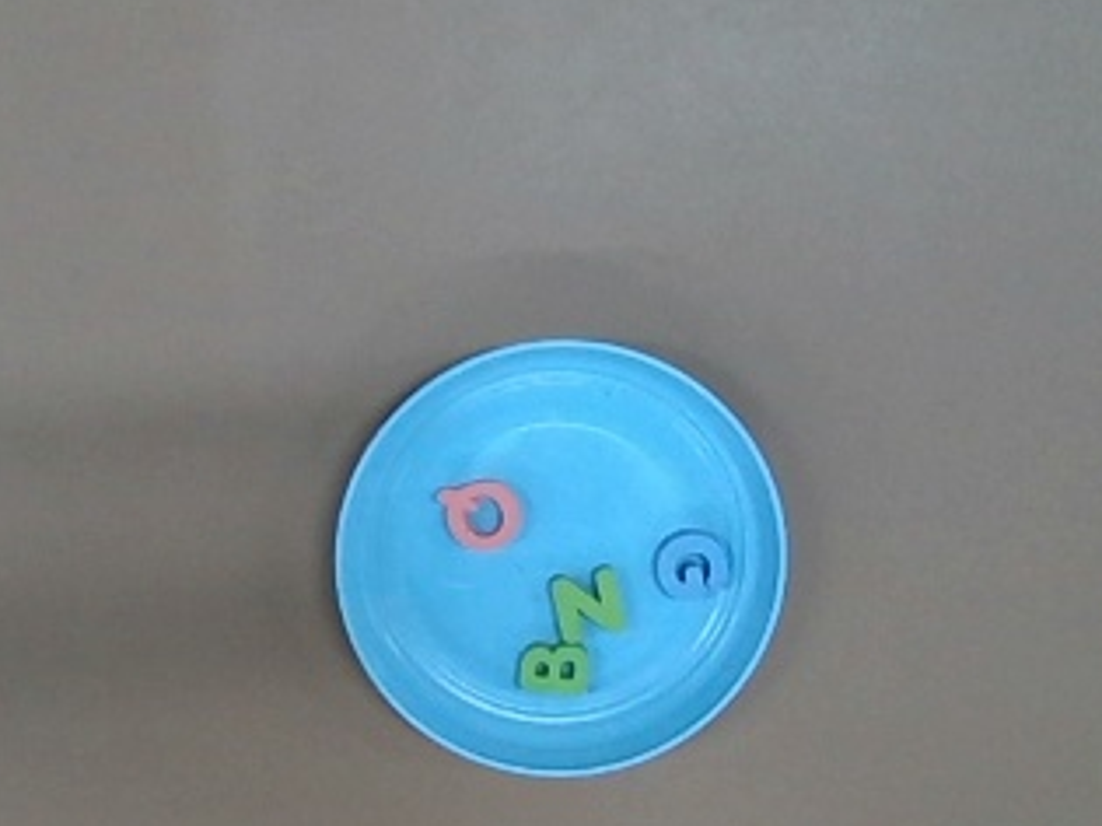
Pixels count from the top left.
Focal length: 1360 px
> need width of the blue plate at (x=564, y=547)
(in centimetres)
19.8 centimetres
